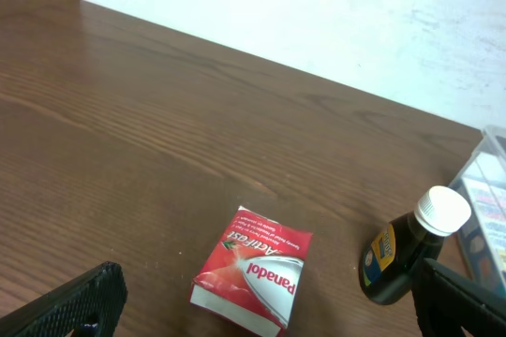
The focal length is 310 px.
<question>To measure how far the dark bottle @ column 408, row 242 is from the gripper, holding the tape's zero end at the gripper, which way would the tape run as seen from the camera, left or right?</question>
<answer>Right.</answer>
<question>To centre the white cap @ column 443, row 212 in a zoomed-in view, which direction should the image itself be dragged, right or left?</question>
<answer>Left.</answer>
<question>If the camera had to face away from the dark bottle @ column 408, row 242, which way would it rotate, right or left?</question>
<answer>Left.</answer>
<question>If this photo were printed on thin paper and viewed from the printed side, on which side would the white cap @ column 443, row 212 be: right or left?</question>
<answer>Right.</answer>
